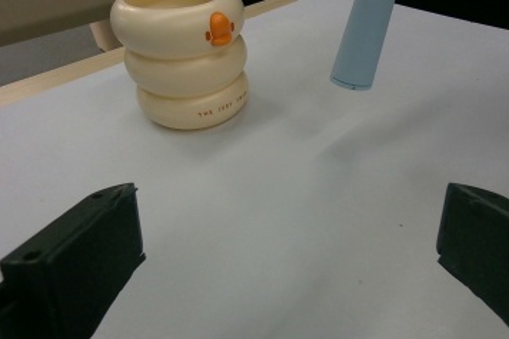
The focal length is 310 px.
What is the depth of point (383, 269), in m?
0.185
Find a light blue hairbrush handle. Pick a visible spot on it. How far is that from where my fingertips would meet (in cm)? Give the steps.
Where the fingertips would meet: at (291, 192), depth: about 11.4 cm
Light blue hairbrush handle: at (353, 70), depth: about 21.6 cm
Ahead = object depth - fingertip depth = 21.6 - 11.4 = 10.2 cm
Right of the fingertips: about 5.3 cm
Down from the fingertips: about -7.8 cm
Total distance = sqrt(ahead^2 + right^2 + down^2) = sqrt(10.2^2 + 5.3^2 + (-7.8)^2) = 13.9 cm
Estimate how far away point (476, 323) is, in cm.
16.3
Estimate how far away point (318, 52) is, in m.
0.387
